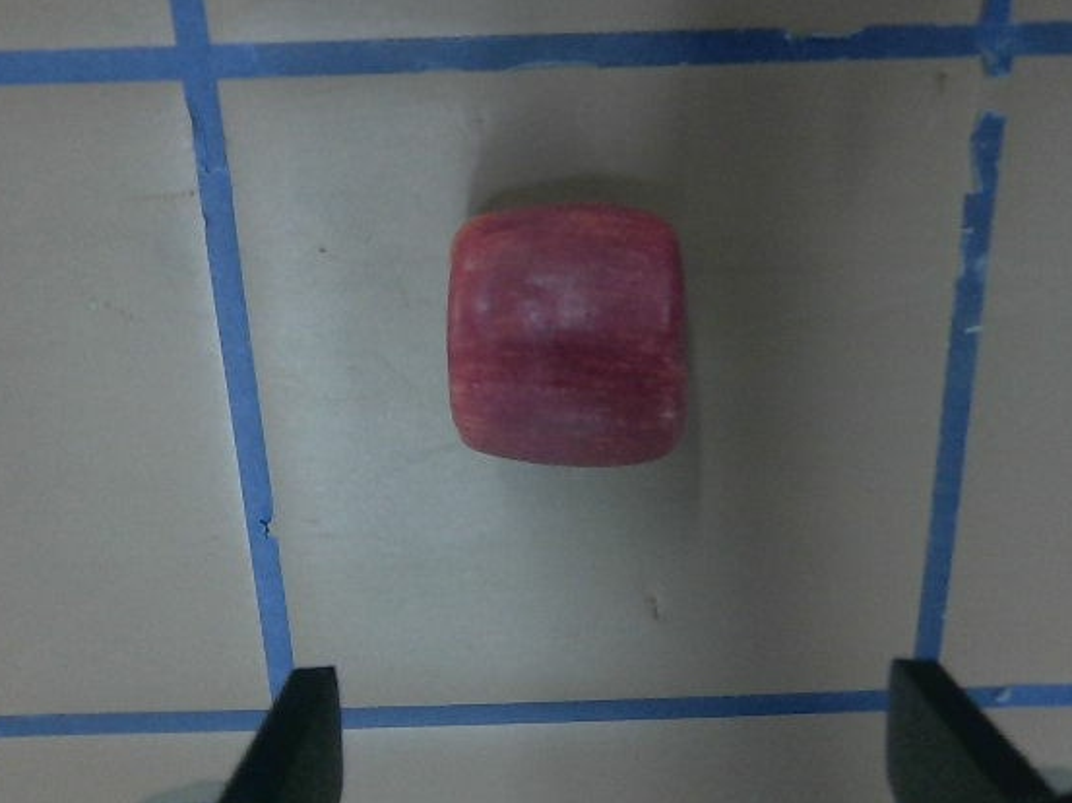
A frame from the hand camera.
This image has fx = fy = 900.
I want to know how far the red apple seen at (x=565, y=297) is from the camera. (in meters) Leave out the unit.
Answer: 0.234
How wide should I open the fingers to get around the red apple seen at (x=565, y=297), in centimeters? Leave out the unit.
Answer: 6.4
